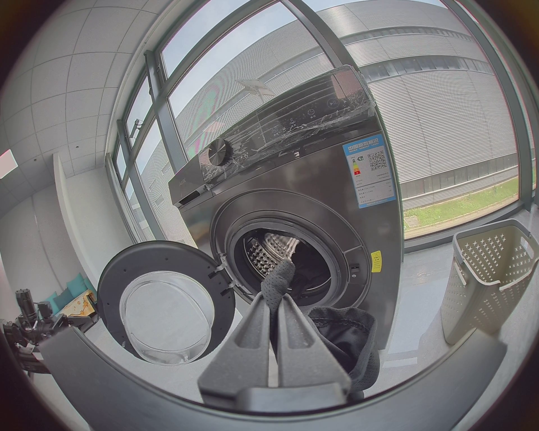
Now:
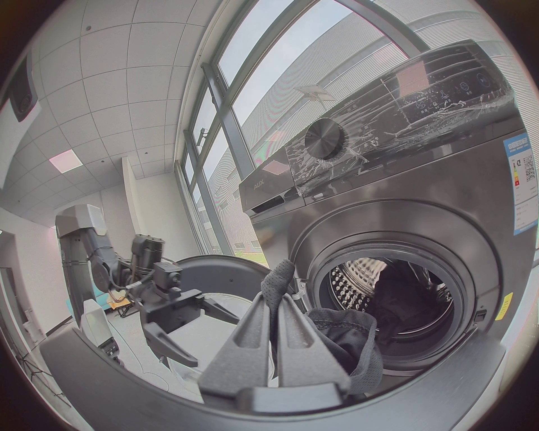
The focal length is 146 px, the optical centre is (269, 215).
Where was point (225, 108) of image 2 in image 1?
[161, 100]
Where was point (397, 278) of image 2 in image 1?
[307, 250]
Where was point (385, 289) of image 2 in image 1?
[297, 259]
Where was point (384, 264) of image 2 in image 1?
[296, 240]
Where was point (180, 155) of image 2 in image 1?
[111, 148]
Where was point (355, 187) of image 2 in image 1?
[241, 183]
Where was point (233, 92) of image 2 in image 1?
[171, 84]
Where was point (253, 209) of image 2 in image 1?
[180, 201]
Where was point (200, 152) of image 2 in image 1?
[133, 144]
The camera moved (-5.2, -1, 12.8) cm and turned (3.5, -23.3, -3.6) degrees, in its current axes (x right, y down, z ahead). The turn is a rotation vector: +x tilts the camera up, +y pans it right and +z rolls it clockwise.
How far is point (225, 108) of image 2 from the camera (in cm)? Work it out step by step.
In image 1: (161, 100)
Lens distortion: too large to triangulate
Estimated depth ≈ 136.4 cm
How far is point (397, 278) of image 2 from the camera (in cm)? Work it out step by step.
In image 1: (307, 250)
Lens distortion: too large to triangulate
Estimated depth ≈ 38.7 cm
